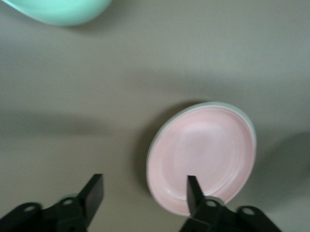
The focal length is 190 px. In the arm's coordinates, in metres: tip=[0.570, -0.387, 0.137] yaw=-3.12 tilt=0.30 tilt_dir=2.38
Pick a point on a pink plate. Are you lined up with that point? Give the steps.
Pink plate: pixel (203, 154)
Going straight down, the gripper lands at: (130, 132)
Error right in the image ~ 0.118 m
Error up in the image ~ -0.047 m
Image right, in the arm's axes = (cos(yaw), sin(yaw)) = (cos(-3.12), sin(-3.12)) = (-1.000, -0.022)
Image up, in the arm's axes = (-sin(yaw), cos(yaw)) = (0.022, -1.000)
Move = error right * image right + error up * image up = 0.118 * (-1.000, -0.022) + (-0.047) * (0.022, -1.000) = (-0.119, 0.044) m
New position = tip + move = (0.570, -0.387) + (-0.119, 0.044) = (0.451, -0.343) m
Length of the move = sqrt((-0.119)**2 + 0.044**2) = 0.127 m
Lined up (within 0.02 m)? 0.127 >= 0.02, so no
